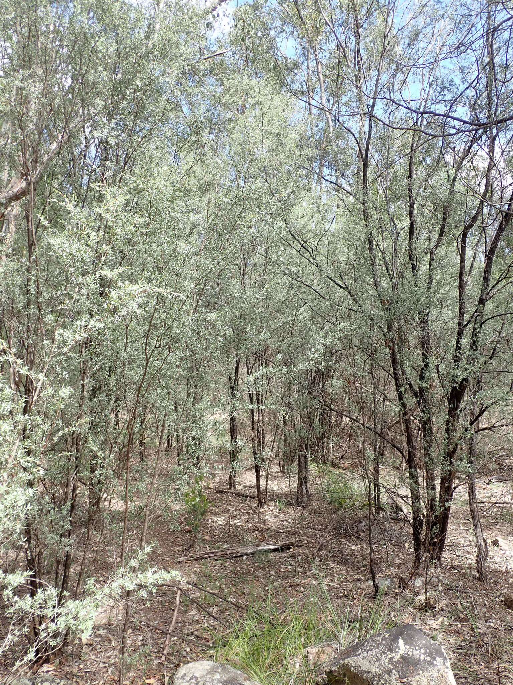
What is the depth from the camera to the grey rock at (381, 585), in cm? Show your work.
Edge pixels: (362, 584), (395, 586)
Real span across the line of sight ≈ 33.5 cm
Span in the image = √((395 - 362)² + (586 - 584)²) = 33 px
Focal length ≈ 420 px
Distance = focal length · real span / span in the image = 420 · 33.5 / 33 = 426.4 cm
